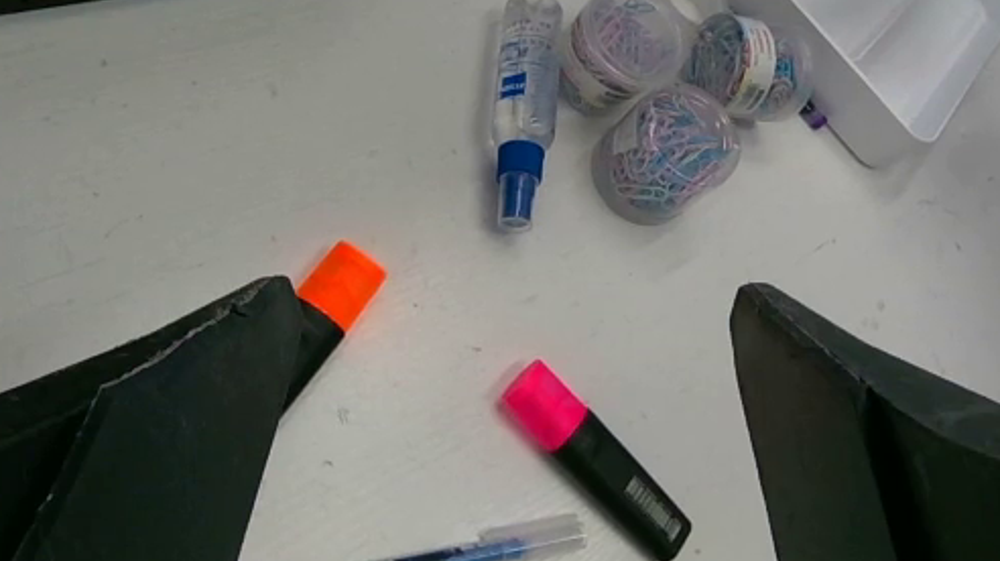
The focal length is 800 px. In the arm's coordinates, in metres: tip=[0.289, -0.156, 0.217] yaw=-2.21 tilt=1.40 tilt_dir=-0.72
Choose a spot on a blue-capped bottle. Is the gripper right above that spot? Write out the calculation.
Blue-capped bottle: pixel (535, 17)
Going straight down, the gripper lands at: (305, 473)
Error right in the picture ≈ 0.077 m
Error up in the picture ≈ 0.229 m
Picture right, in the arm's axes = (cos(yaw), sin(yaw)) = (cos(-2.21), sin(-2.21)) = (-0.597, -0.803)
Picture up, in the arm's axes = (-sin(yaw), cos(yaw)) = (0.803, -0.597)
Move = error right × picture right + error up × picture up = 0.077 × (-0.597, -0.803) + 0.229 × (0.803, -0.597) = (0.138, -0.199) m
Goal = tip + move = (0.289, -0.156) + (0.138, -0.199) = (0.427, -0.355) m
Length of the move = √(0.138² + (-0.199)²) = 0.242 m
Lined up (within 0.02 m)? 0.242 ≥ 0.02, so no
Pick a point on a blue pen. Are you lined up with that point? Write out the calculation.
Blue pen: pixel (557, 535)
Going straight down, the gripper lands at: (305, 473)
Error right in the picture ≈ 0.110 m
Error up in the picture ≈ -0.017 m
Picture right, in the arm's axes = (cos(yaw), sin(yaw)) = (cos(-2.21), sin(-2.21)) = (-0.597, -0.803)
Picture up, in the arm's axes = (-sin(yaw), cos(yaw)) = (0.803, -0.597)
Move = error right × picture right + error up × picture up = 0.110 × (-0.597, -0.803) + (-0.017) × (0.803, -0.597) = (-0.079, -0.078) m
Goal = tip + move = (0.289, -0.156) + (-0.079, -0.078) = (0.210, -0.234) m
Length of the move = √((-0.079)² + (-0.078)²) = 0.111 m
Lined up (within 0.02 m)? 0.111 ≥ 0.02, so no
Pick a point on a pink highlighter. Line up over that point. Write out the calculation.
Pink highlighter: pixel (539, 399)
Going straight down, the gripper lands at: (305, 473)
Error right in the picture ≈ 0.092 m
Error up in the picture ≈ 0.036 m
Picture right, in the arm's axes = (cos(yaw), sin(yaw)) = (cos(-2.21), sin(-2.21)) = (-0.597, -0.803)
Picture up, in the arm's axes = (-sin(yaw), cos(yaw)) = (0.803, -0.597)
Move = error right × picture right + error up × picture up = 0.092 × (-0.597, -0.803) + 0.036 × (0.803, -0.597) = (-0.026, -0.095) m
Goal = tip + move = (0.289, -0.156) + (-0.026, -0.095) = (0.263, -0.251) m
Length of the move = √((-0.026)² + (-0.095)²) = 0.098 m
Already lined up (within 0.02 m)? 0.098 ≥ 0.02, so no
